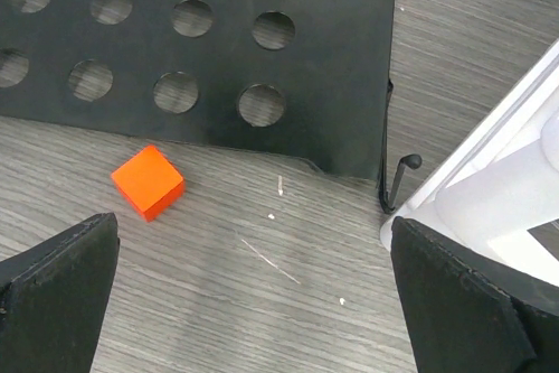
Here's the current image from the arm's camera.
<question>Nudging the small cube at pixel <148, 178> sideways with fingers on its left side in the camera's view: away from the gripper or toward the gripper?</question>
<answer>toward the gripper</answer>
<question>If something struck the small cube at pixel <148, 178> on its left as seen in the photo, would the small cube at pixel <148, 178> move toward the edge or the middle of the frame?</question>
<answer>the middle</answer>
